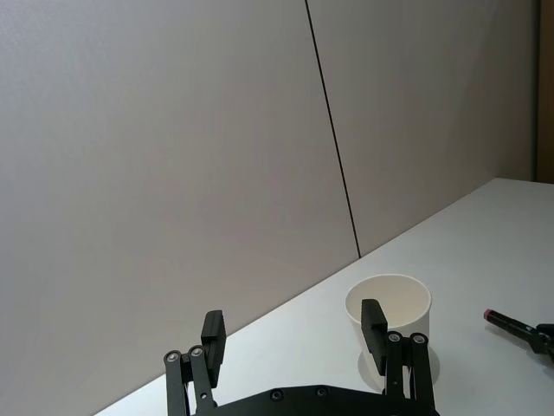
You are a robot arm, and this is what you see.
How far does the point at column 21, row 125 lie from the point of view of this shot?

35.0 cm

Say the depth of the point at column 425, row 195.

67.7 cm

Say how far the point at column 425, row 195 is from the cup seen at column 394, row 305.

37.4 cm

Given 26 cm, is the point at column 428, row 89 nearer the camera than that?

No

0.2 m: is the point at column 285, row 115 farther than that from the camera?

Yes

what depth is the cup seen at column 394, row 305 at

36.8 cm

